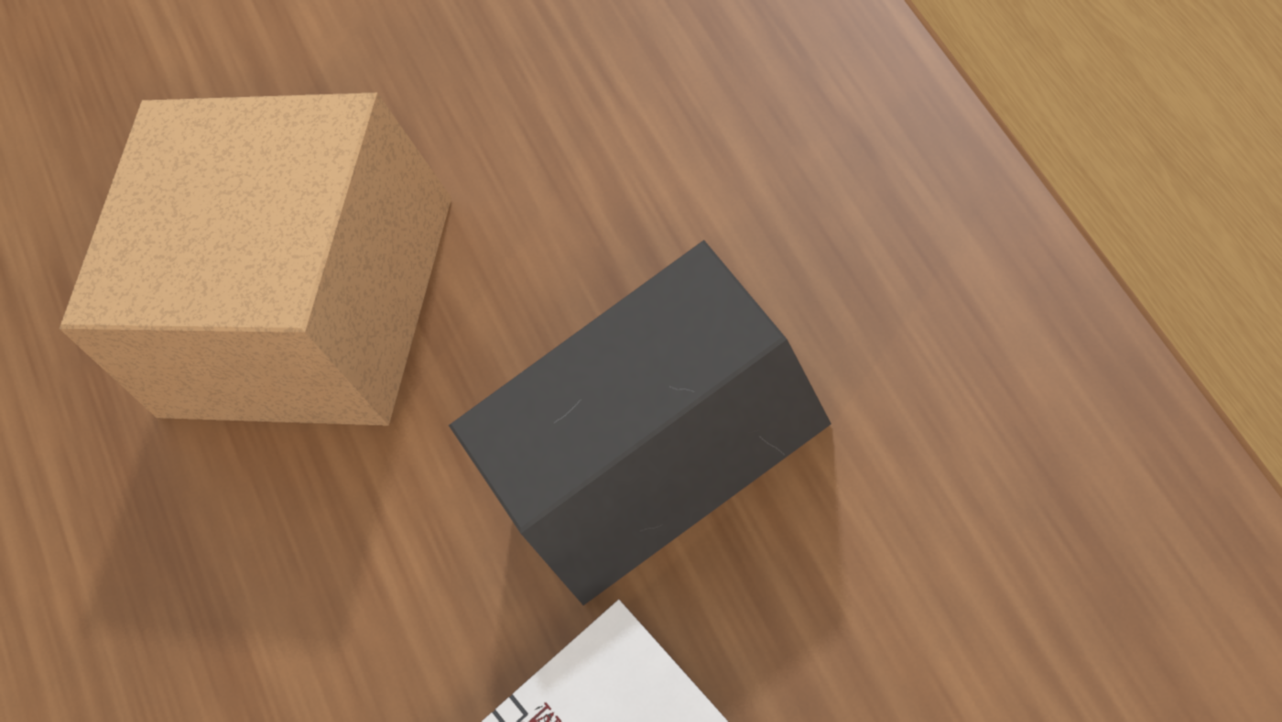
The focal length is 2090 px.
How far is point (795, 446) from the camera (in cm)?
50.7
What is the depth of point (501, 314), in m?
0.558
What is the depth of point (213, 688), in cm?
53.0
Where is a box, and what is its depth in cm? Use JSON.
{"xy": [642, 422], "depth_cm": 47.5}
